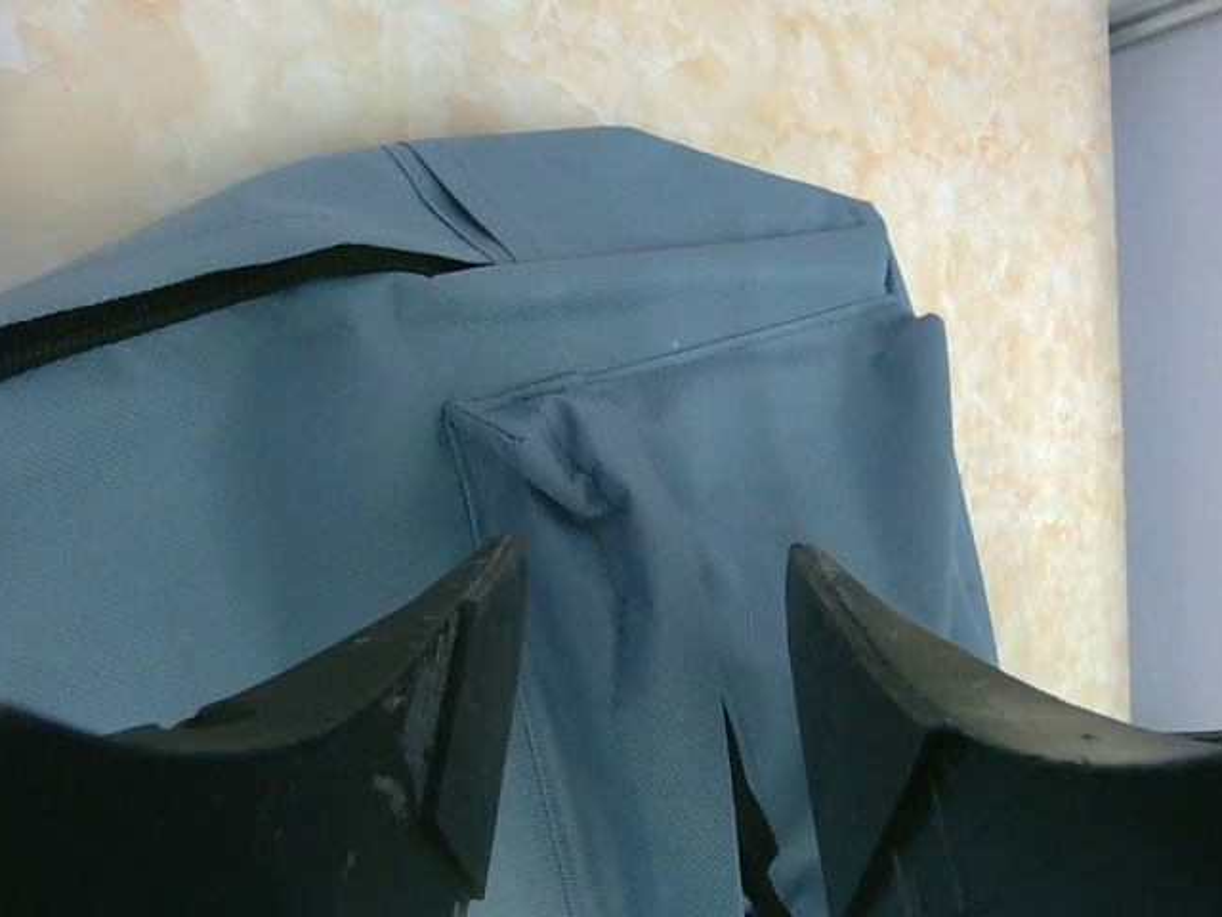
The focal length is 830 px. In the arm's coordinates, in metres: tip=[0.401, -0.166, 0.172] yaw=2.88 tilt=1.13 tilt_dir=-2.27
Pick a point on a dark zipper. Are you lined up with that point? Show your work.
Dark zipper: pixel (117, 325)
Going straight down, the gripper lands at: (333, 550)
Gap right in the picture ≈ -0.074 m
Gap up in the picture ≈ 0.044 m
Picture right, in the arm's axes = (cos(yaw), sin(yaw)) = (cos(2.88), sin(2.88)) = (-0.966, 0.259)
Picture up, in the arm's axes = (-sin(yaw), cos(yaw)) = (-0.259, -0.966)
Move = gap right · picture right + gap up · picture up = -0.074 · (-0.966, 0.259) + 0.044 · (-0.259, -0.966) = (0.060, -0.062) m
Goal = tip + move = (0.401, -0.166) + (0.060, -0.062) = (0.461, -0.228) m
Distance to move = √(0.060² + (-0.062)²) = 0.086 m
Lined up (within 0.02 m)? 0.086 ≥ 0.02, so no
